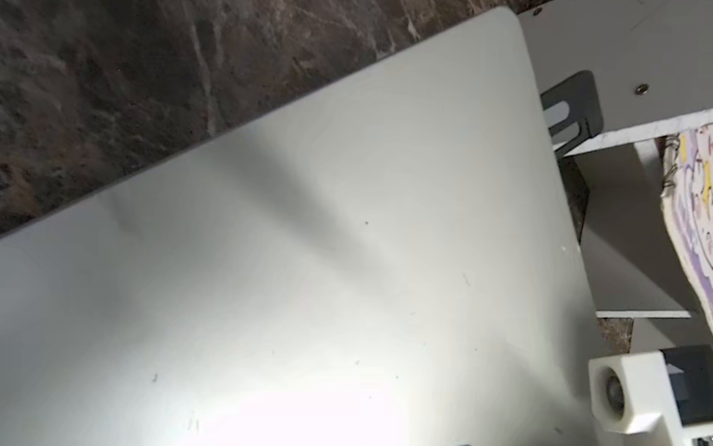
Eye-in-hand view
**Depth estimate for point <513, 56>, please. Report lengths in cm.**
21

**Where along the depth axis is point <711, 394>, counting from the camera in cm?**
17

**I'd like the distance from the camera to point <47, 319>. Report lengths in cm.**
13

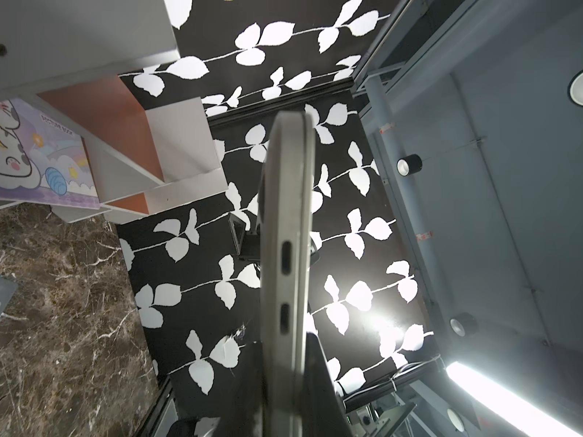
**Depth estimate for point <149, 241>, please. Report lengths in cm.**
81

**Where along the depth axis is point <114, 16>, counting from the camera in cm?**
17

**I'd like the distance from the camera to point <382, 389>. Report lengths in cm.**
91

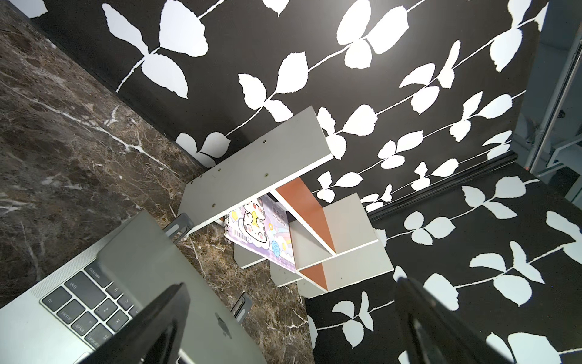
**Depth estimate for point <442, 71>, please. Report lengths in cm.**
55

**Where along the depth axis is point <419, 271>, counting from the camera in cm?**
75

**I'd like the distance from the camera to point <146, 20>. Report lengths in cm.**
41

